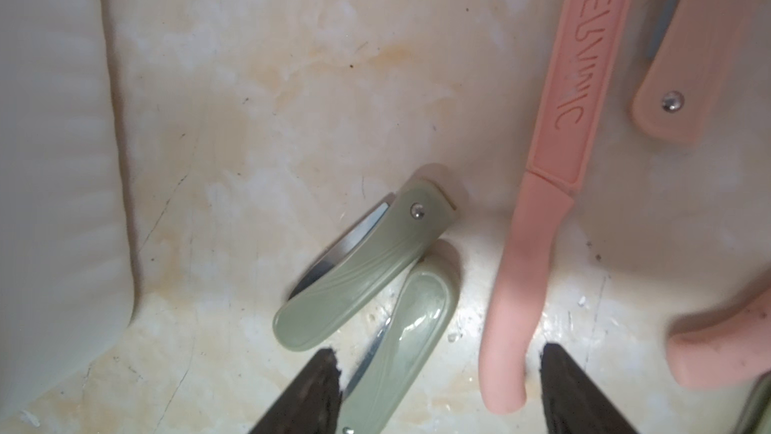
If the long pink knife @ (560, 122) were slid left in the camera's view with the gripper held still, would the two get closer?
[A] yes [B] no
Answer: [A]
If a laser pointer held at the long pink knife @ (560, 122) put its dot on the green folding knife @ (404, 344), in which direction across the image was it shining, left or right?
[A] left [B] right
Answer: [A]
